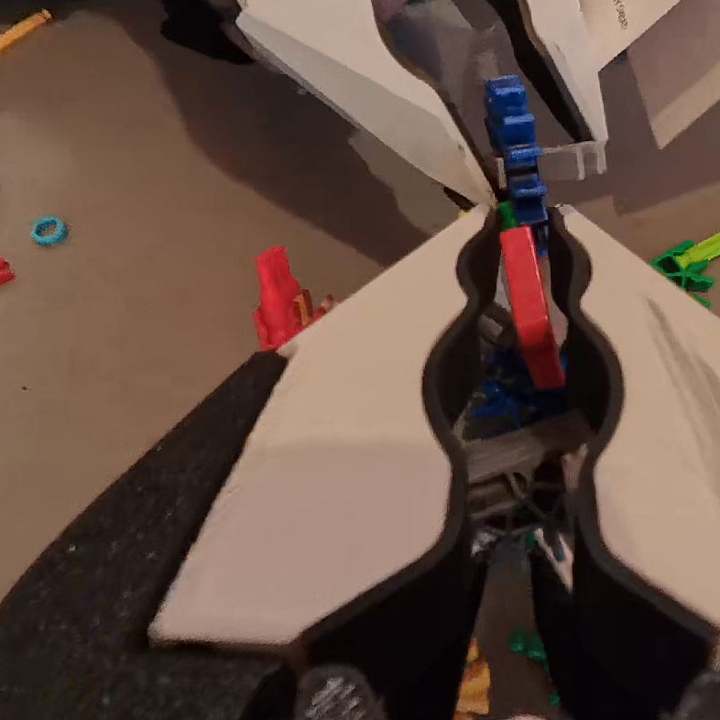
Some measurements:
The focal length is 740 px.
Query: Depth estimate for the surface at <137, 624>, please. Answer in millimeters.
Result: 73 mm
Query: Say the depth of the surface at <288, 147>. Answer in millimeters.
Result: 252 mm
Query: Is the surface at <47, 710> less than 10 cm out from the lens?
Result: yes
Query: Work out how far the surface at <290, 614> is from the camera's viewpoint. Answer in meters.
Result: 0.070 m
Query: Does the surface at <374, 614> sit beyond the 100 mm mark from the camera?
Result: no
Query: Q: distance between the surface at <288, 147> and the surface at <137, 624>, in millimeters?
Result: 202 mm
